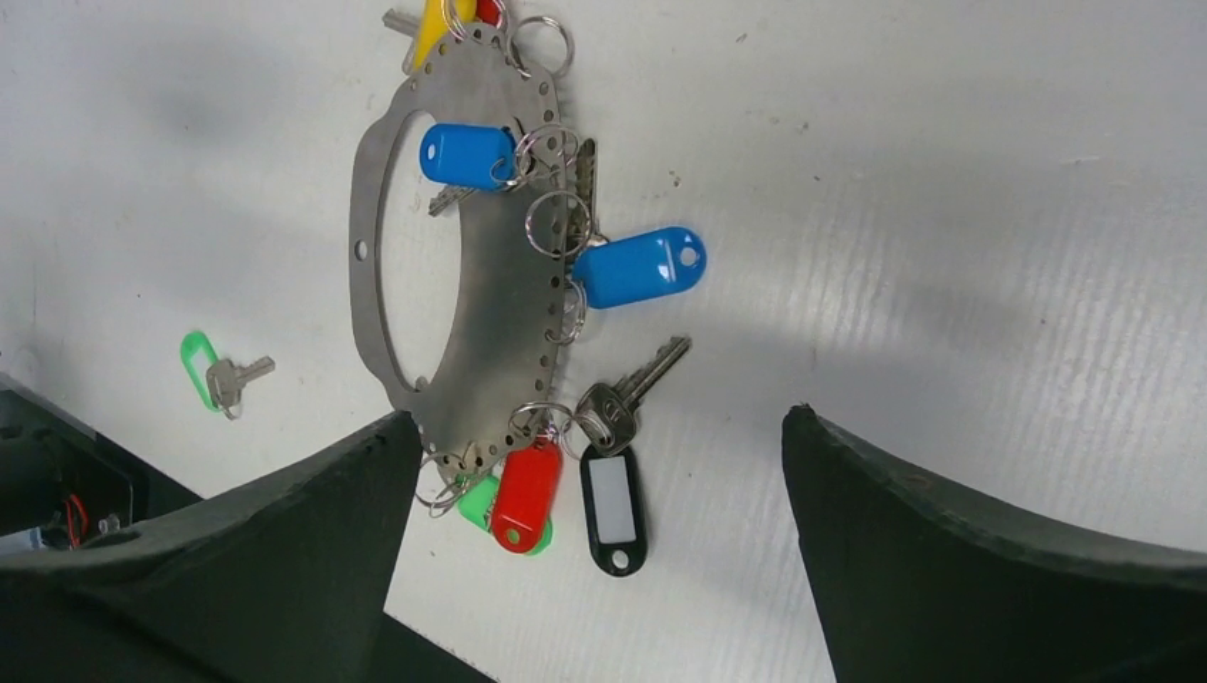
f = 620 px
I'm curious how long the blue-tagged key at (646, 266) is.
Looks like 43 millimetres.
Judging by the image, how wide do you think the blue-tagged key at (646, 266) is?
It's about 21 millimetres across.
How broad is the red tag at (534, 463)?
That'd be about 22 millimetres.
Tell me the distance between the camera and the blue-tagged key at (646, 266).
It's roughly 206 millimetres from the lens.
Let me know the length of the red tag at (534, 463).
I'd say 46 millimetres.
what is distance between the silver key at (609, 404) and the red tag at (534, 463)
Just about 40 millimetres.
